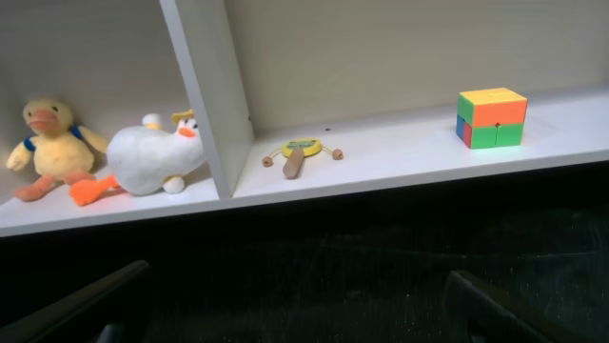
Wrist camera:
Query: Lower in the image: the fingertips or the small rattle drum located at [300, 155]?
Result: the fingertips
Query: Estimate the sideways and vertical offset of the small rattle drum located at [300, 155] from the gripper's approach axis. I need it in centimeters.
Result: left: 0.9 centimetres / down: 8.5 centimetres
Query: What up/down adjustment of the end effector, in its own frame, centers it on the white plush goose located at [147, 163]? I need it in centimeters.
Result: down: 7.3 centimetres
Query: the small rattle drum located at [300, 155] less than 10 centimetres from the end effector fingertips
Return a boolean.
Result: false
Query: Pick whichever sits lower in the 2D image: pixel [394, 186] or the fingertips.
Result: the fingertips
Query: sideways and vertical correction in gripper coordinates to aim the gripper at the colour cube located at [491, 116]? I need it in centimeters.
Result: right: 19.2 centimetres / down: 2.7 centimetres
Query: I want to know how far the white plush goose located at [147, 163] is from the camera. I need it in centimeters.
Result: 33.2 centimetres
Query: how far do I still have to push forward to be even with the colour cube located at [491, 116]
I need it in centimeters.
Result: 24.5 centimetres
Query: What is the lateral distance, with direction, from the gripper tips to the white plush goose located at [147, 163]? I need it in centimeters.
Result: left: 17.0 centimetres
